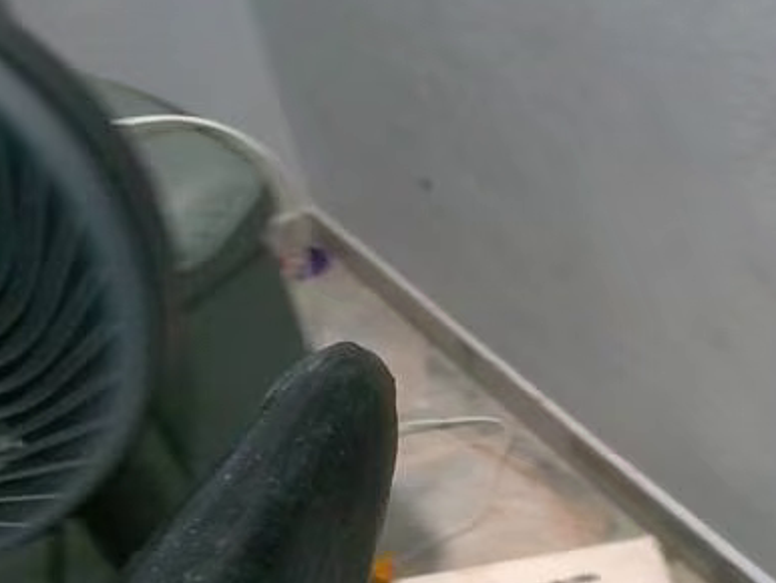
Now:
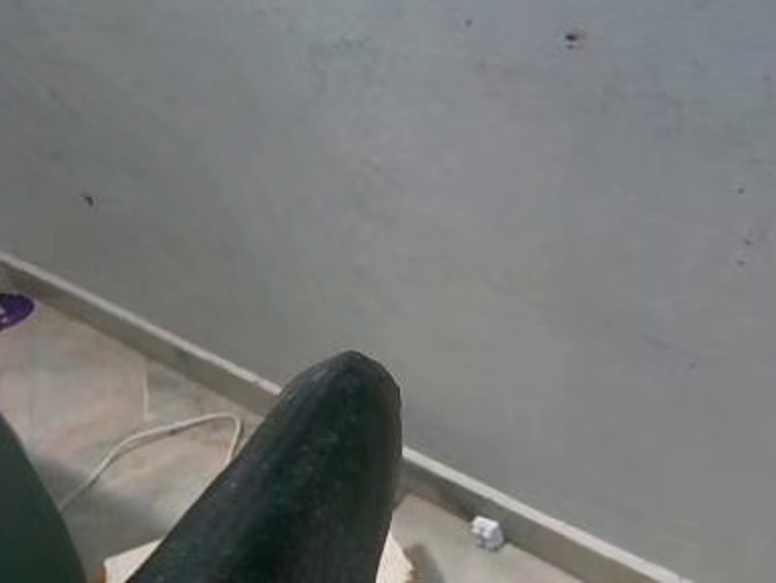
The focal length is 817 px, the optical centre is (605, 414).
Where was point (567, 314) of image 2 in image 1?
out of view
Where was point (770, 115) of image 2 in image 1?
out of view
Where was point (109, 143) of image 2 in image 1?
[471, 139]
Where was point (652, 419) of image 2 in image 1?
out of view
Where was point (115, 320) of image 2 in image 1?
[406, 297]
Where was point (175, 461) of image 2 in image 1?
[442, 458]
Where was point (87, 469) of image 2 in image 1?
hidden
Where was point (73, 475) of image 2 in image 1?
hidden
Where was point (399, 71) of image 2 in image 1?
out of view
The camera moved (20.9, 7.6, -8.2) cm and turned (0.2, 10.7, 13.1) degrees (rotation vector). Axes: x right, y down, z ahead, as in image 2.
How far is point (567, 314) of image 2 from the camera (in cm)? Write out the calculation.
Same point in image 1: out of view, so can't triangulate
Depth by eye ≈ 73.5 cm
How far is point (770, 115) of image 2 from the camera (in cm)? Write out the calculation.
Same point in image 1: out of view, so can't triangulate
Depth by eye ≈ 50.7 cm
